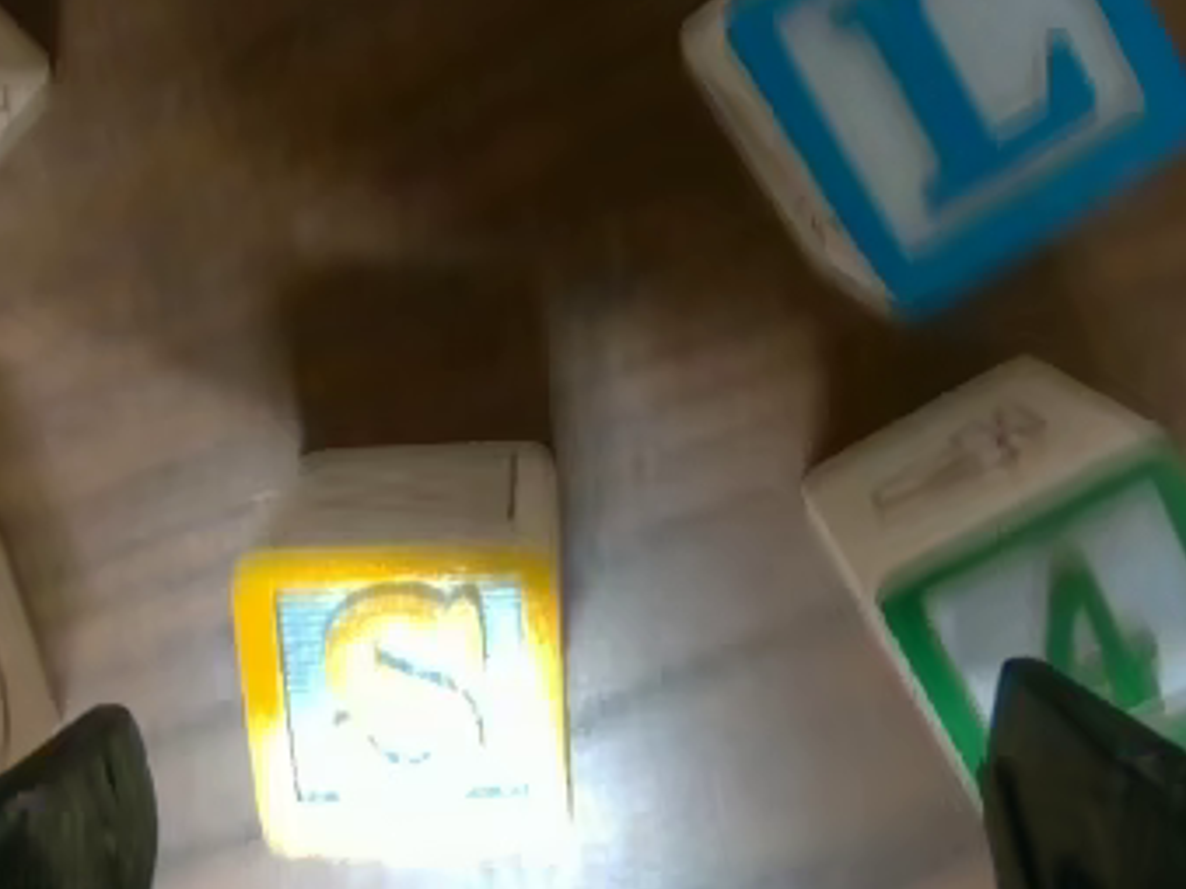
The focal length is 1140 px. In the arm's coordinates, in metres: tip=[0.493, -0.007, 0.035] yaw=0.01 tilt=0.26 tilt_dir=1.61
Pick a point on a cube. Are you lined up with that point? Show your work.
Cube: at (935, 64)
Spot straight below the gripper: (538, 729)
Gap right in the image ≈ 0.033 m
Gap up in the image ≈ 0.060 m
Image right, in the arm's axes = (cos(yaw), sin(yaw)) = (cos(0.01), sin(0.01)) = (1.000, 0.010)
Image up, in the arm's axes = (-sin(yaw), cos(yaw)) = (-0.010, 1.000)
Move = gap right * image right + gap up * image up = 0.033 * (1.000, 0.010) + 0.060 * (-0.010, 1.000) = (0.032, 0.060) m
Target = tip + move = (0.493, -0.007) + (0.032, 0.060) = (0.525, 0.053) m
Distance to move = sqrt(0.032^2 + 0.060^2) = 0.068 m
Lined up (within 0.02 m)? 0.068 >= 0.02, so no
